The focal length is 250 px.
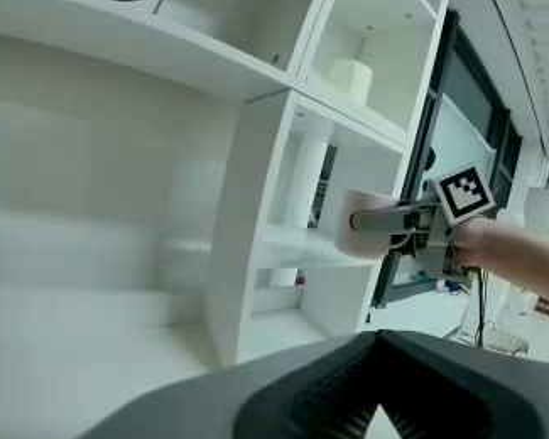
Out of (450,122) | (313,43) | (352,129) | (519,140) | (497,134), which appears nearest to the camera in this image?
(313,43)

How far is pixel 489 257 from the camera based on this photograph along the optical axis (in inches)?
9.86

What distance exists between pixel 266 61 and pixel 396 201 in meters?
0.32

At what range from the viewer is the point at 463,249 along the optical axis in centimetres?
27.5

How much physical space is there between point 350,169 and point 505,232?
15.75 inches

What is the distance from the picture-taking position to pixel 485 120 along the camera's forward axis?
78.31 inches

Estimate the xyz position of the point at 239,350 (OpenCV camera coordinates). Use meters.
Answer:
(-0.066, 0.210, 0.408)

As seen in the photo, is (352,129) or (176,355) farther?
(176,355)

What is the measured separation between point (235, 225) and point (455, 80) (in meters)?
2.20

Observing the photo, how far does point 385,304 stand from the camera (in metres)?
1.55

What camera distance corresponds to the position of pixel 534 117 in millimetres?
1879

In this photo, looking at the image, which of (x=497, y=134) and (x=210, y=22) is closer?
(x=210, y=22)

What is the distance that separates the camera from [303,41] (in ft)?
1.04

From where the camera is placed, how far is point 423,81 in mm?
433

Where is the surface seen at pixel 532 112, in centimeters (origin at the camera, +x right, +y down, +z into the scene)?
(290.0, -131.9, 181.1)

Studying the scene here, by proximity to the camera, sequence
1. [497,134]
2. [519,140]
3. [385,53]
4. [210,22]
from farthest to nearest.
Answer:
[519,140], [497,134], [385,53], [210,22]

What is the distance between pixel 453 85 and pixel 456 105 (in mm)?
181

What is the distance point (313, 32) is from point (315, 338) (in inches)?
24.80

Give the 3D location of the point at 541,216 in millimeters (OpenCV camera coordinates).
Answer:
(3371, -8, 2101)

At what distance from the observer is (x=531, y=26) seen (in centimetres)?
104.4

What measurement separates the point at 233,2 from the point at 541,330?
3.67 meters

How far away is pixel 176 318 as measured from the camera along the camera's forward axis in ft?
1.90

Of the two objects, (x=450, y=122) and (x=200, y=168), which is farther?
(x=450, y=122)
